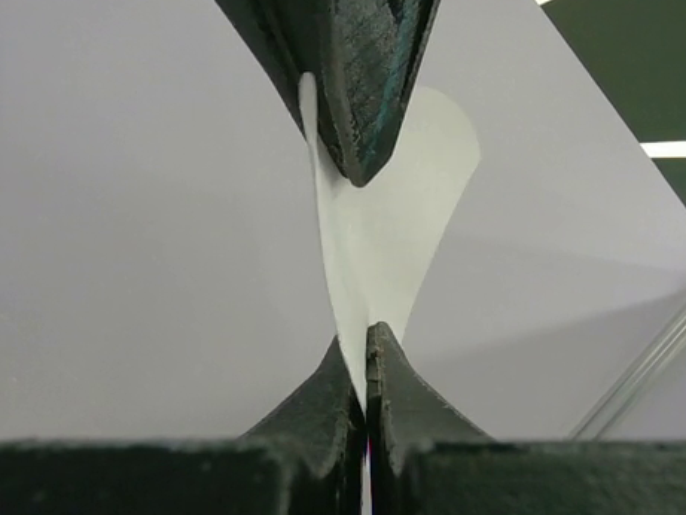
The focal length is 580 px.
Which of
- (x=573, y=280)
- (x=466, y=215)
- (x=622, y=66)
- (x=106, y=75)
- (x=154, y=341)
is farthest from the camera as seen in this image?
(x=622, y=66)

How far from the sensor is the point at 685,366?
810 mm

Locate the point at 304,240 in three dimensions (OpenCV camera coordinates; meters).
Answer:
(-0.044, -0.020, 0.687)

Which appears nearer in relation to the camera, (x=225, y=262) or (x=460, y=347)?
(x=225, y=262)

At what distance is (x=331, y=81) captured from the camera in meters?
0.108

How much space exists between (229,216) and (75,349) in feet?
0.720

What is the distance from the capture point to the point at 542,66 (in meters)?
0.724

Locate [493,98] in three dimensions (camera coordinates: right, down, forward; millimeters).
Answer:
(187, -196, 716)

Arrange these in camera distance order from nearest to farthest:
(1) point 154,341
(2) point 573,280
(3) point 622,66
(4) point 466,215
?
(1) point 154,341 < (4) point 466,215 < (2) point 573,280 < (3) point 622,66

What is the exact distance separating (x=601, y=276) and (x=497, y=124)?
26.3cm

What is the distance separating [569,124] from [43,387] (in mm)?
700

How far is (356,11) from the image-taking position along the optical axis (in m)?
0.105

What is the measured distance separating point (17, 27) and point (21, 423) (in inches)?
16.12

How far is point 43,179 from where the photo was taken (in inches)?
24.18

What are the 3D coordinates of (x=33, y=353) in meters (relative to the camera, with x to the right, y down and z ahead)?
(-0.329, 0.102, 0.633)

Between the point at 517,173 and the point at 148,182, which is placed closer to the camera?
the point at 148,182

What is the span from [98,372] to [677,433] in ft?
2.394

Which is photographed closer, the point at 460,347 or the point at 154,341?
the point at 154,341

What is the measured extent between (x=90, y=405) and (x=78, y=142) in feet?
0.937

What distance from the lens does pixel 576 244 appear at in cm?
77.3

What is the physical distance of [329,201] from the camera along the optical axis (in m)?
0.128

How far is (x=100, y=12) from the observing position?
60.6 centimetres

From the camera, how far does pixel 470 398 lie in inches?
30.13
